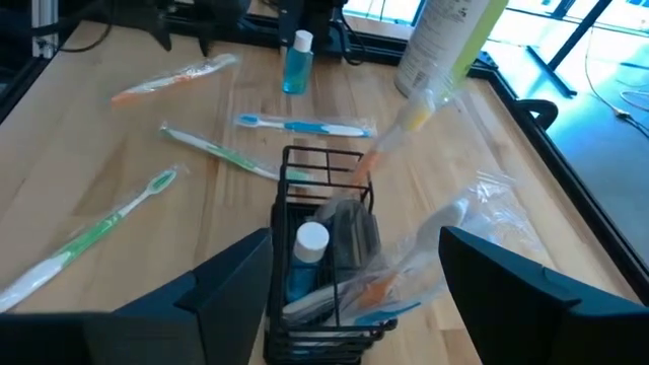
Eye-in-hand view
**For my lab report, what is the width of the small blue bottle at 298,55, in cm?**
3.5 centimeters

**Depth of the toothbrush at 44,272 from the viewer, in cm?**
26.3 centimeters

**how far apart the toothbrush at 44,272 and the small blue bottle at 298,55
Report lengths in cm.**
36.1 centimeters

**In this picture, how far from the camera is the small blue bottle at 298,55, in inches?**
17.7 inches

